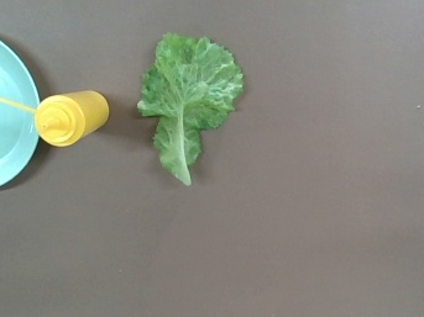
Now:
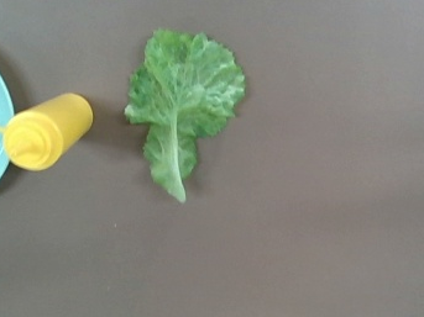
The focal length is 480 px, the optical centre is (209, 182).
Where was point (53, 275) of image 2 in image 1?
[70, 258]
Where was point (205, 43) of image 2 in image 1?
[208, 46]
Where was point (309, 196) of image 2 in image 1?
[302, 184]
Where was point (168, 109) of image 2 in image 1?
[176, 103]
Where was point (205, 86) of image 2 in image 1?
[208, 83]
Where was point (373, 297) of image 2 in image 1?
[364, 280]
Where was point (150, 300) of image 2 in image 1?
[157, 282]
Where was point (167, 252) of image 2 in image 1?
[174, 236]
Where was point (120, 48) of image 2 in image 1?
[134, 51]
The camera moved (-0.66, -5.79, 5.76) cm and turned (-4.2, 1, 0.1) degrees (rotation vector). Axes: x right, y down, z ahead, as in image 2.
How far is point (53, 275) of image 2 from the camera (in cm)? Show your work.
In image 1: (70, 258)
Lens distortion: small
Corrected for the turn = (70, 258) rotated by (4.2, -1, -0.1) degrees = (62, 223)
Parallax in y = 223 − 275 = -52 px
Pixels from centre = 223 − 182 = 41 px
Depth = (focal length × move down − pixels from centre × move ahead) ÷ parallax = (480 × (-5.79) − 41 × 5.76) ÷ (-52) = (-2779.2 − 236.16) ÷ (-52) = -3015.36 ÷ (-52) = 58.0 cm
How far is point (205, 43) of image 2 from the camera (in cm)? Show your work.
In image 1: (208, 46)
Lens distortion: small
Corrected for the turn = (208, 46) rotated by (4.2, -1, -0.1) degrees = (199, 7)
Parallax in y = 7 − 43 = -36 px
Pixels from centre = 7 − 182 = -175 px
Depth = (focal length × move down − pixels from centre × move ahead) ÷ parallax = (480 × (-5.79) − (-175) × 5.76) ÷ (-36) = (-2779.2 − (-1008)) ÷ (-36) = -1771.2 ÷ (-36) = 49.2 cm
